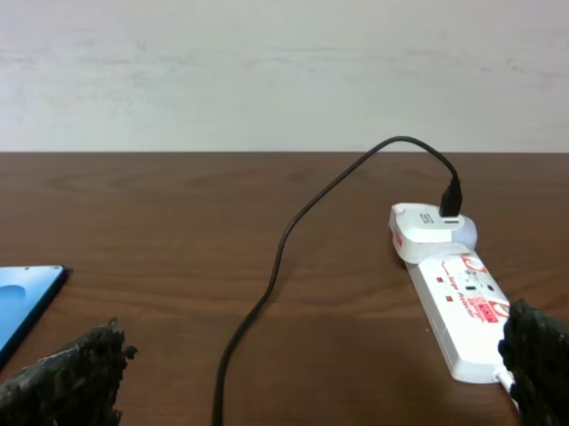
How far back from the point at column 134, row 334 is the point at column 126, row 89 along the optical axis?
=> Roughly 26.2 centimeters.
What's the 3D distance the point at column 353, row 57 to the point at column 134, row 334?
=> Roughly 44.9 centimeters.
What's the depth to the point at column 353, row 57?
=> Roughly 54.0 centimeters.
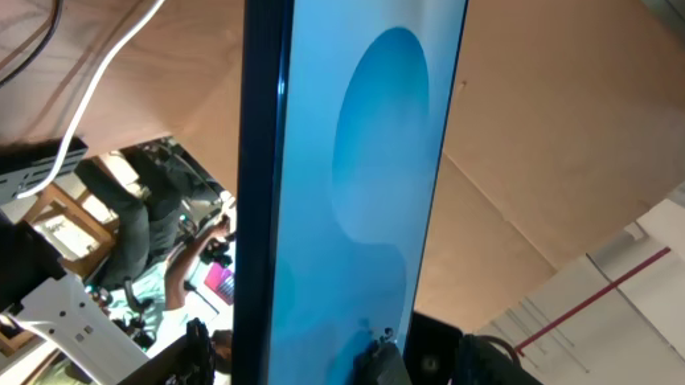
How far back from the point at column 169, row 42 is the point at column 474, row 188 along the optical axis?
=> Roughly 25.7 centimeters.
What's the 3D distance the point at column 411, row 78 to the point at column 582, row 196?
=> Roughly 86.5 centimeters.
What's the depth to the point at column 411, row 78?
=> Roughly 10.0 centimeters.
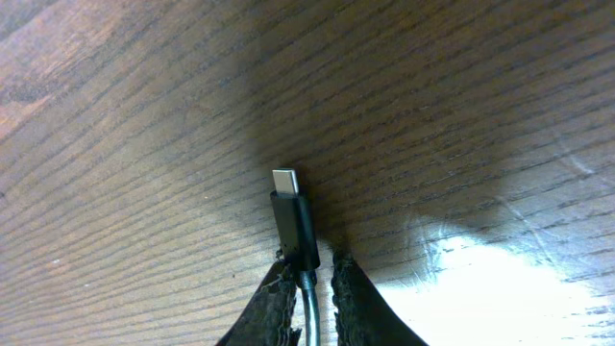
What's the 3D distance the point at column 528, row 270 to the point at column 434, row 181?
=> Roughly 3.4 centimeters.
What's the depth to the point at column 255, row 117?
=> Roughly 8.7 centimeters.
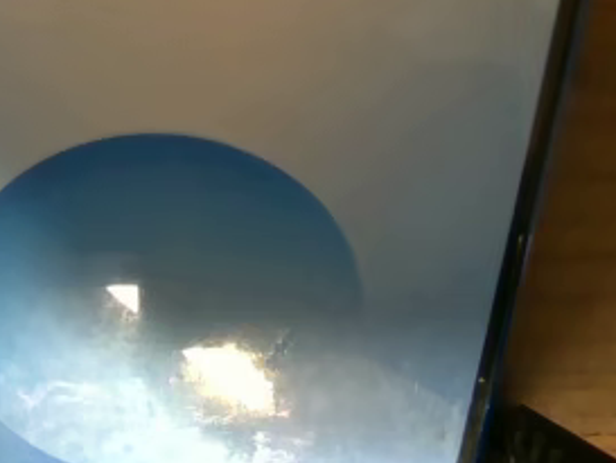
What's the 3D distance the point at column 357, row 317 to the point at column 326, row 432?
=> Roughly 1.6 centimeters.
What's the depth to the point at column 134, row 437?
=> Roughly 8.6 centimeters.
